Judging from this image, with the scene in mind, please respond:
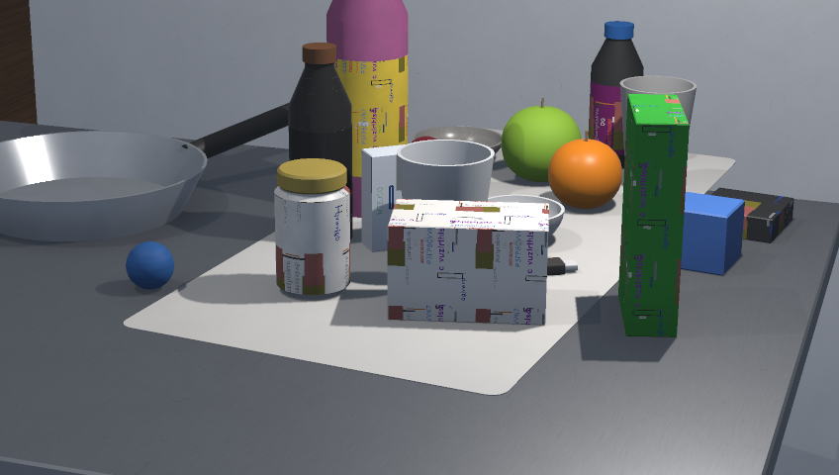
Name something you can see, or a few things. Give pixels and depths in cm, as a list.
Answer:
- box (468, 261): 132.0 cm
- block (711, 233): 143.7 cm

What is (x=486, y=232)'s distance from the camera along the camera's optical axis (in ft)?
4.300

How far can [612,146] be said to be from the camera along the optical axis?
174.0 cm

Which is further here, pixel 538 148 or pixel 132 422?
pixel 538 148

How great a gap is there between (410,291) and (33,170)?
524mm

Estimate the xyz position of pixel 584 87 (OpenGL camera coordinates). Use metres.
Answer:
(0.202, 0.184, -2.066)

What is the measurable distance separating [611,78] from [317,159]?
0.439 meters

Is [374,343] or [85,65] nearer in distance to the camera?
[374,343]

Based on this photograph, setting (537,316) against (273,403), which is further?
(537,316)

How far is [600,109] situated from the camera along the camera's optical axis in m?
1.734

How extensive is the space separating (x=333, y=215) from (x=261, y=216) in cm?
24.6

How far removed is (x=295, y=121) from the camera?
1481mm

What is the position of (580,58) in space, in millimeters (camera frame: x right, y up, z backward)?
(196, 218, -2057)

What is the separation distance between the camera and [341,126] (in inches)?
58.34

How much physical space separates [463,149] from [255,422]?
0.388 m

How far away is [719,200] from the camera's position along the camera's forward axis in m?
1.469

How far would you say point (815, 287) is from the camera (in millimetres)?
1420

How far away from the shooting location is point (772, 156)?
6.623 feet
